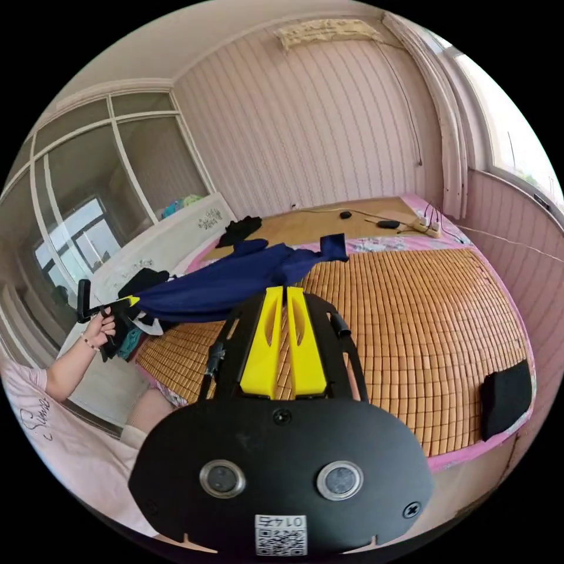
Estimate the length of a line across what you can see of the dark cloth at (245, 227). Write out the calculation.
Physical size ~ 47.6 cm
Edge pixels: (220, 237), (261, 221)
Size in pixels = sqrt((261 - 220)**2 + (237 - 221)**2) = 44 px
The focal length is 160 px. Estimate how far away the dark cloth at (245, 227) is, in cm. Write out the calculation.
Depth = focal length * physical size / size in pixels = 160 * 47.6 / 44 = 173.1 cm
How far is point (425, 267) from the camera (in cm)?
55.2
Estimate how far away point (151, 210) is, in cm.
116.5
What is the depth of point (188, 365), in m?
0.566
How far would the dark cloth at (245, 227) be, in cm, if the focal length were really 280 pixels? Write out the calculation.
Depth = focal length * physical size / size in pixels = 280 * 47.6 / 44 = 302.9 cm
